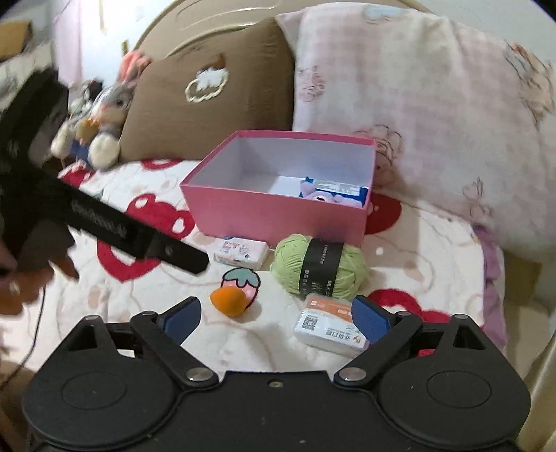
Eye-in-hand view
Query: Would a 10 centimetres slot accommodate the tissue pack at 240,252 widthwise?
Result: yes
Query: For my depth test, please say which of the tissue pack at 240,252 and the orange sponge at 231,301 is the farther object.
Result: the tissue pack
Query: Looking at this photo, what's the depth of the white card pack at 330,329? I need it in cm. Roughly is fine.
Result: 27 centimetres
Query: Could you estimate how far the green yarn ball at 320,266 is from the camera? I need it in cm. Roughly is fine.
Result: 30 centimetres
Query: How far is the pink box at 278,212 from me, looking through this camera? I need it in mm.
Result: 343 millimetres
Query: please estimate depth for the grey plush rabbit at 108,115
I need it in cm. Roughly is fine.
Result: 70 centimetres
